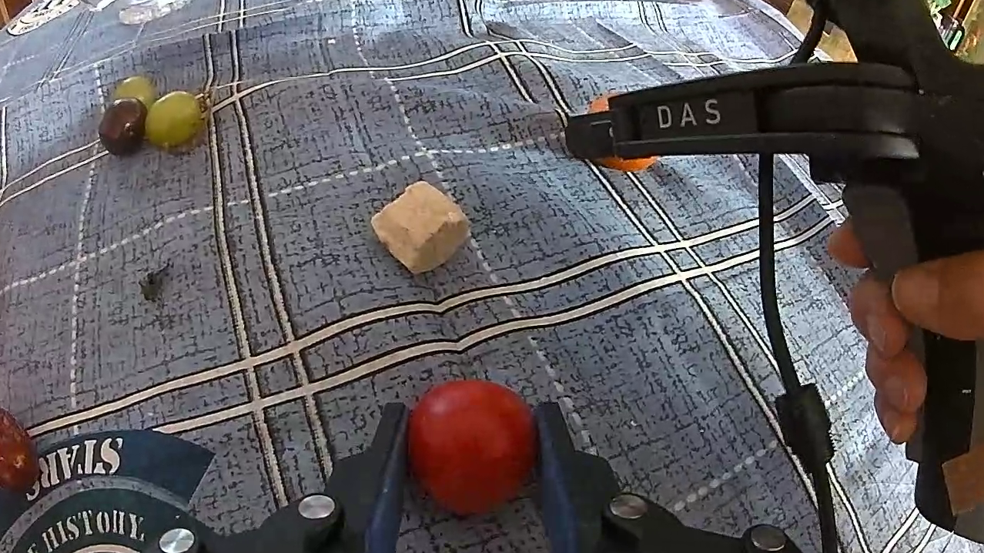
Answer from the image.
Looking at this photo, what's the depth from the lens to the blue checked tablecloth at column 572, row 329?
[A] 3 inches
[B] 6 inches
[B] 6 inches

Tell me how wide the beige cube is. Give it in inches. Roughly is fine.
1 inch

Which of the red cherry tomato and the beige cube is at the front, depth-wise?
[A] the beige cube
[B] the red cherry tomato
[B] the red cherry tomato

